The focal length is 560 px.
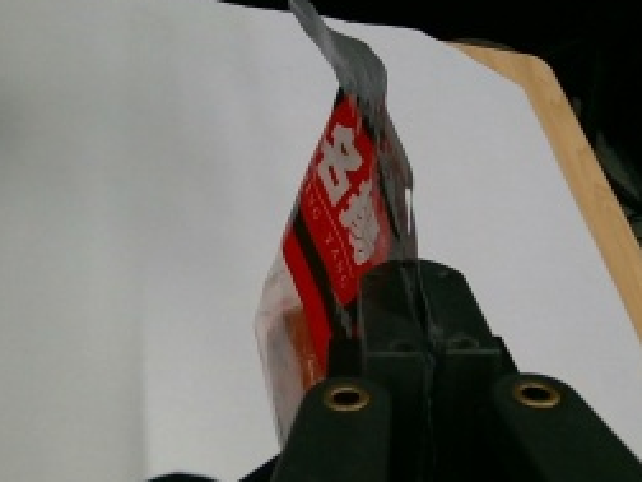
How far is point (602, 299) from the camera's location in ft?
1.461

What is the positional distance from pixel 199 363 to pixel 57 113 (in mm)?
210

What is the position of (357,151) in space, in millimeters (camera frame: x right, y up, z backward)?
(8, 18, -114)

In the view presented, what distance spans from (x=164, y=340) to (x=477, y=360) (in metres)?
0.289

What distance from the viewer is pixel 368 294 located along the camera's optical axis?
94mm

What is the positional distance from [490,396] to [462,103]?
0.506m

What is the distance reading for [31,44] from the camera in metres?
0.433

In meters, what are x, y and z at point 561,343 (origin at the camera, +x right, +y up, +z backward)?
(0.185, -0.078, -0.410)

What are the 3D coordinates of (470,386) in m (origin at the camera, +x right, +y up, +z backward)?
(0.021, -0.021, -0.076)

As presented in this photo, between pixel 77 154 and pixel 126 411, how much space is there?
18.4 centimetres

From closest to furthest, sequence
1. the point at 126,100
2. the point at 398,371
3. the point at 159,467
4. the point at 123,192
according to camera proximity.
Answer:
the point at 398,371, the point at 159,467, the point at 123,192, the point at 126,100

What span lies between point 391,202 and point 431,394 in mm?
37

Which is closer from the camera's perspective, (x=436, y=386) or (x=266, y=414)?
(x=436, y=386)

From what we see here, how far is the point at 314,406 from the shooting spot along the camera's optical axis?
68 millimetres

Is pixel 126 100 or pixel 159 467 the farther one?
pixel 126 100

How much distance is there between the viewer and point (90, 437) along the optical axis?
0.299m

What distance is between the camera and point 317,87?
493 mm

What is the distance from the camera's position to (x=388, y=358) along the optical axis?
0.249ft

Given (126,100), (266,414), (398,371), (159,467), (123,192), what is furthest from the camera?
(126,100)

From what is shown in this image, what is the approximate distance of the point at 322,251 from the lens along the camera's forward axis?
5.64 inches

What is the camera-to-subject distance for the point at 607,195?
21.60 inches

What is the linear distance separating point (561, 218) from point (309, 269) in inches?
15.72

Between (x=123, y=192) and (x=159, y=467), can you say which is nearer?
(x=159, y=467)
